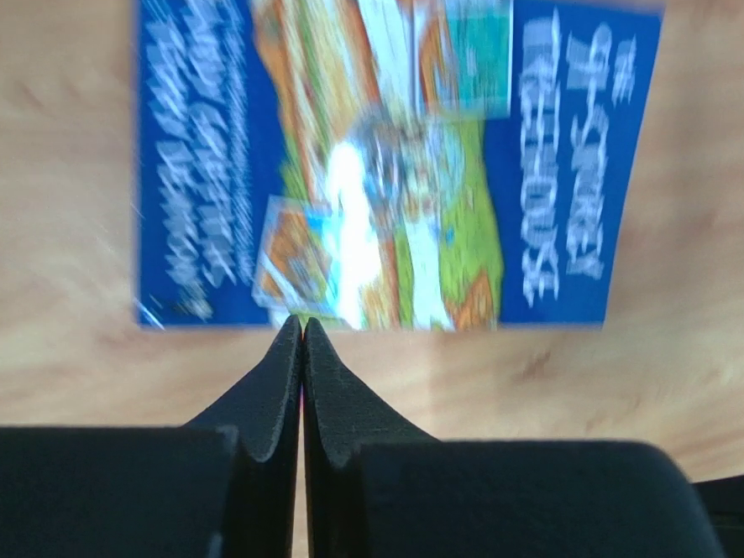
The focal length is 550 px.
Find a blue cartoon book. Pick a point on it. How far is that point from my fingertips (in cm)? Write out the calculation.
Where the fingertips would meet: at (303, 330), depth: about 14.9 cm
Blue cartoon book: at (389, 112), depth: about 21.9 cm
Ahead = object depth - fingertip depth = 21.9 - 14.9 = 7.0 cm
Right of the fingertips: about 3.4 cm
Down from the fingertips: about -7.9 cm
Distance = sqrt(ahead^2 + right^2 + down^2) = sqrt(7.0^2 + 3.4^2 + (-7.9)^2) = 11.1 cm
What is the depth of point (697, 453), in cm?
31.5
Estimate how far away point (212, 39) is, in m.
0.206
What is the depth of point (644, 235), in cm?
26.8
